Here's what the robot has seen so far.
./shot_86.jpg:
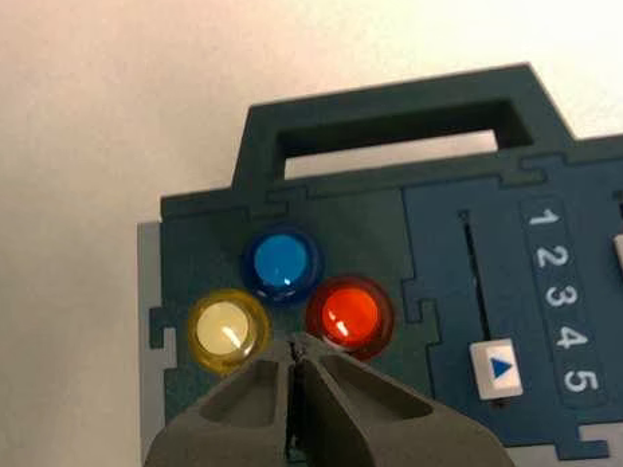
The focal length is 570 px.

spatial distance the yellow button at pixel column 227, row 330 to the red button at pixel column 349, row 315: 4.5 cm
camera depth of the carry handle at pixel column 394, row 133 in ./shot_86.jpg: 24.8 cm
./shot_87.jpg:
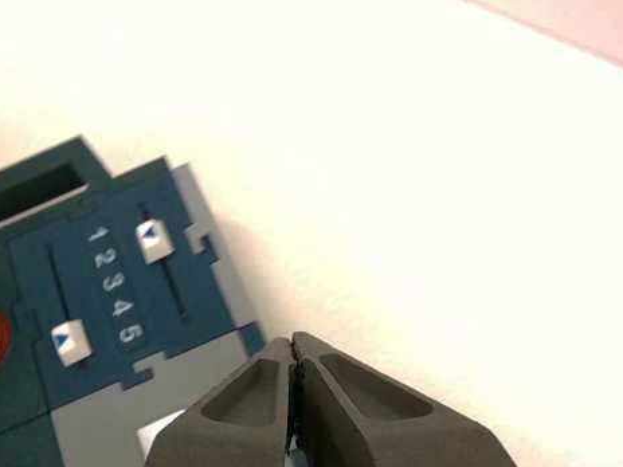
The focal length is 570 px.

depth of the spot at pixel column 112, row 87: 44.2 cm
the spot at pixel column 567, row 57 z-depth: 43.0 cm
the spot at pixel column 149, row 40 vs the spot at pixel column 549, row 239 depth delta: 8.3 cm
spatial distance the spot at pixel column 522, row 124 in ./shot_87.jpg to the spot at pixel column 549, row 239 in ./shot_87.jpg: 8.7 cm
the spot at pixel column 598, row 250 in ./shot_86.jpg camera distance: 21.6 cm
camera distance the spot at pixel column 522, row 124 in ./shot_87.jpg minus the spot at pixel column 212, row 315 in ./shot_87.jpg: 13.5 cm
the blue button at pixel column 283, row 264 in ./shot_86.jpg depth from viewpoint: 21.5 cm
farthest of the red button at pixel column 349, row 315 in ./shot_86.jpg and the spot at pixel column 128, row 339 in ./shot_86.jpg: the spot at pixel column 128, row 339 in ./shot_86.jpg
